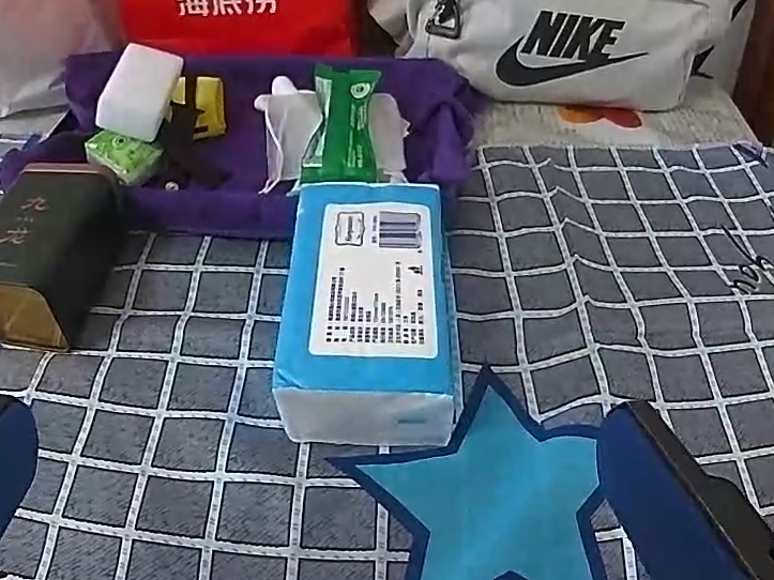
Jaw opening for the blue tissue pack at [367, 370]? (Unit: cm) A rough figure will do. about 9 cm
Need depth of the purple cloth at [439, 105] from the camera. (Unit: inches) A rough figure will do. about 21 in
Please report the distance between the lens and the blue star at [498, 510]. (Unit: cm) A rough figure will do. about 30 cm
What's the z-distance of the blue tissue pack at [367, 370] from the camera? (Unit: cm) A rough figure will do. about 31 cm
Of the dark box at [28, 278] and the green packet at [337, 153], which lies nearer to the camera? the dark box
